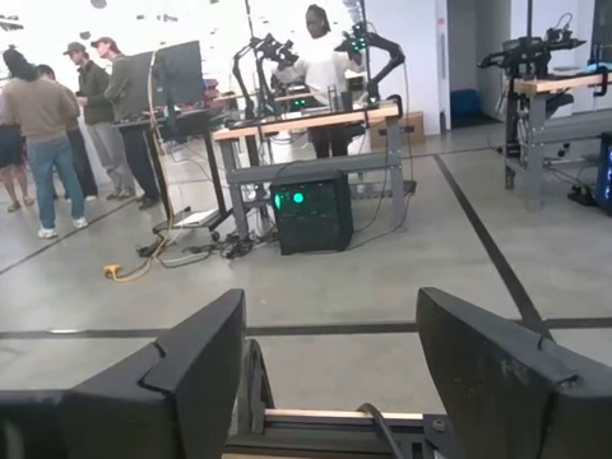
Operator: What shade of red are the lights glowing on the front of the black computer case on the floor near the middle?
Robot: The lights on that case are green, not red.
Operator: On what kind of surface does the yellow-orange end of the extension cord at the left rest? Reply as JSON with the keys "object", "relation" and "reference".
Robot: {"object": "extension cord end", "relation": "on", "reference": "floor"}
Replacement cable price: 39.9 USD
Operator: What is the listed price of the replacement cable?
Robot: The replacement cable is listed at 39.9 USD.
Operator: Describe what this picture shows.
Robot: Past two dark gripper fingers, a bright workshop has robot arms mounted on wood-topped workbenches, a person standing behind one of them, a black computer case on the floor and a group of people standing at the left.
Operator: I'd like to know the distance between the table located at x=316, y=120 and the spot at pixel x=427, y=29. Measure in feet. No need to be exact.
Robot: 12 feet
